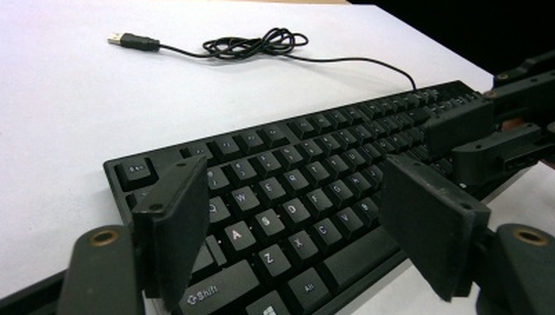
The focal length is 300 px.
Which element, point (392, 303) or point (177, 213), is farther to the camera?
point (392, 303)

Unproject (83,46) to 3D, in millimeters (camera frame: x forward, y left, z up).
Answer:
(268, 178, 102)

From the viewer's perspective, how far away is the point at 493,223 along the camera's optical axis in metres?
0.248

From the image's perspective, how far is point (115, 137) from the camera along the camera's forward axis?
0.669 feet

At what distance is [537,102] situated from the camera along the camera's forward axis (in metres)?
0.176

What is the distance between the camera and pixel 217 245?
15.1 cm

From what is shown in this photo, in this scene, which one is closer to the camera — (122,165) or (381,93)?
(122,165)

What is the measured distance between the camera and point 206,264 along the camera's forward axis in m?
0.140

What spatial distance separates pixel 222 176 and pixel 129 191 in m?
0.051

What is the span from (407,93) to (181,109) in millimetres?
239

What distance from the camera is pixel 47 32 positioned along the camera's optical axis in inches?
10.56

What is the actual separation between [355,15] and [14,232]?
0.566m

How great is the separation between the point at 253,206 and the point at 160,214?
0.334ft

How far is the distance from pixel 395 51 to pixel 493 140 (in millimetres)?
345

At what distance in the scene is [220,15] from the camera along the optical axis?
0.392 metres

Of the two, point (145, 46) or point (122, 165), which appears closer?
point (122, 165)

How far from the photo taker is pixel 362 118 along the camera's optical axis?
0.880ft

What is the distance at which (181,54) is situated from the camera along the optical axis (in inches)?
11.85

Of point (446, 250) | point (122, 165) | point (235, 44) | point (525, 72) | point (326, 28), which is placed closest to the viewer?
point (446, 250)

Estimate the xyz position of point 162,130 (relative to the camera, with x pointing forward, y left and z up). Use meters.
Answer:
(0.221, 0.086, 0.020)

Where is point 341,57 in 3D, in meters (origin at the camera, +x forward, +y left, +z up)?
(0.399, -0.085, 0.133)

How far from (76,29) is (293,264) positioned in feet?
0.985

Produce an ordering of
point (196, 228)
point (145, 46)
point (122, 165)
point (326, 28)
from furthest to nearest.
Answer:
point (326, 28), point (145, 46), point (122, 165), point (196, 228)
